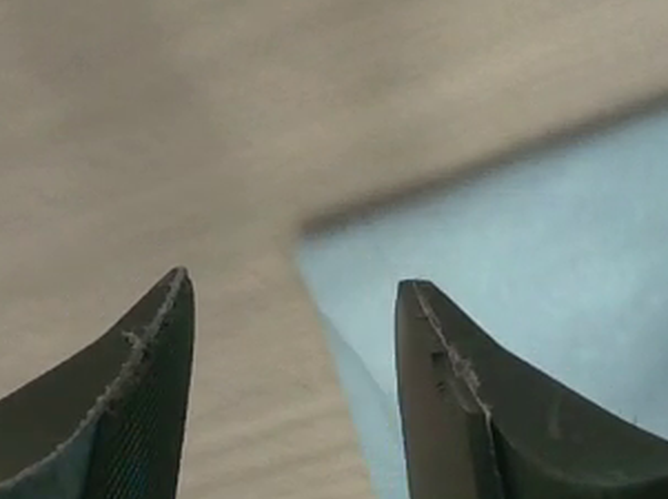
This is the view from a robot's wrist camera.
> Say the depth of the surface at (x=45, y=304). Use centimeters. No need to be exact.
27 centimeters
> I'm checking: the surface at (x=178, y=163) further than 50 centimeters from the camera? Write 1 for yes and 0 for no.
0
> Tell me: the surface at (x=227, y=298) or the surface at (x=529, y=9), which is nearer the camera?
the surface at (x=529, y=9)
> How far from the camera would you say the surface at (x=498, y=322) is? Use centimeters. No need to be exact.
25 centimeters
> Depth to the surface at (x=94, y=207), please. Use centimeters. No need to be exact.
26 centimeters
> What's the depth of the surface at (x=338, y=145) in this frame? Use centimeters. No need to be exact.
24 centimeters
